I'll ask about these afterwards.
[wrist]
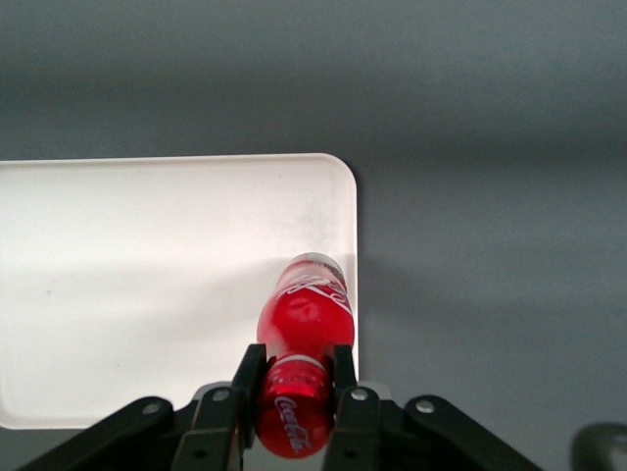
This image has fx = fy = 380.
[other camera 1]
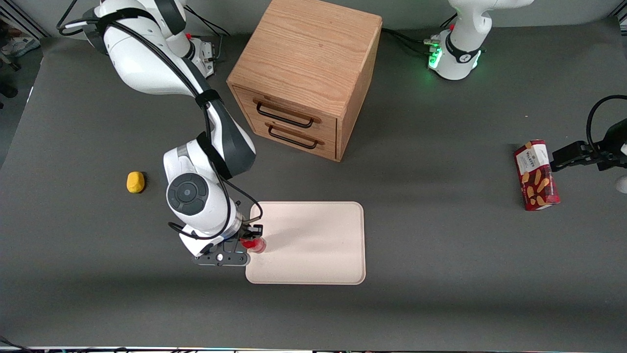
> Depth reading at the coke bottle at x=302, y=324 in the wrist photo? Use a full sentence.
The distance between the lens and the coke bottle at x=302, y=324 in the wrist photo is 16.7 cm.
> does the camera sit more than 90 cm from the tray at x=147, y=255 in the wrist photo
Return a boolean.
False
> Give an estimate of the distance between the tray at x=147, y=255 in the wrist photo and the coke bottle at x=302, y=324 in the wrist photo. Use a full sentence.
As the crow flies, the tray at x=147, y=255 in the wrist photo to the coke bottle at x=302, y=324 in the wrist photo is 25.6 cm.
